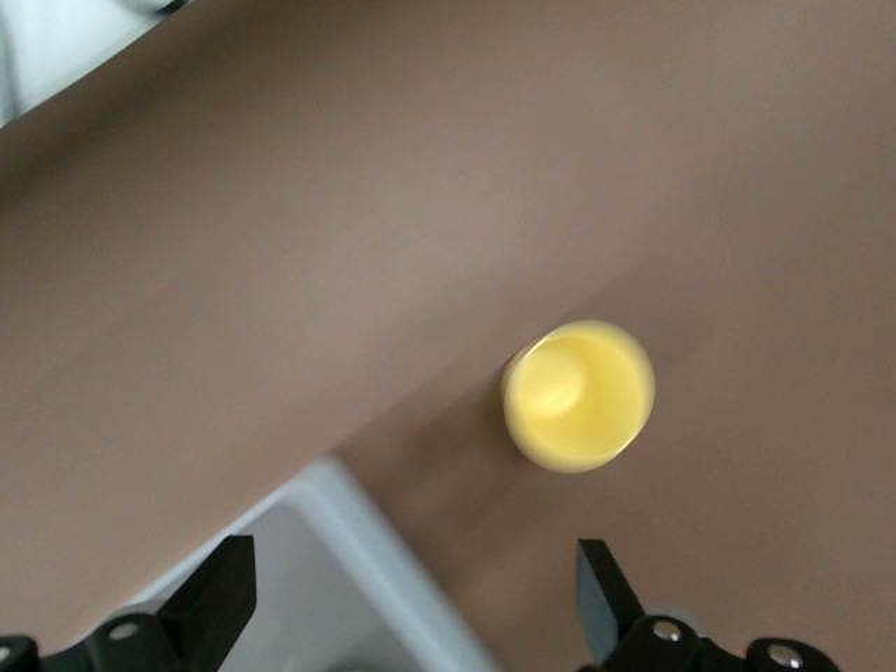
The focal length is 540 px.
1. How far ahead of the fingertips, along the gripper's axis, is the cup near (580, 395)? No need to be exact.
Approx. 21 centimeters
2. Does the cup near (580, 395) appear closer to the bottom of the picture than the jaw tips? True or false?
False
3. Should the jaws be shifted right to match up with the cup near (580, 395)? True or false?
True
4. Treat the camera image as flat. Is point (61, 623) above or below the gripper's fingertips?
Below
